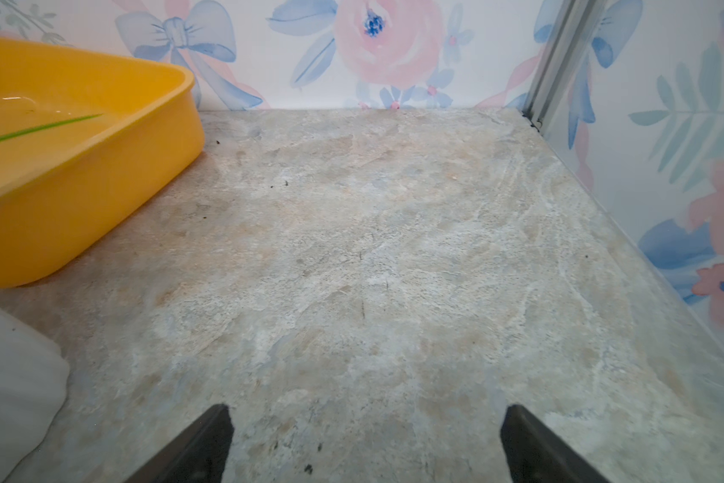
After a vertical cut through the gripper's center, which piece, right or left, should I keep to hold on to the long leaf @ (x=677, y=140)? right
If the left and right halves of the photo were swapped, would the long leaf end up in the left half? yes
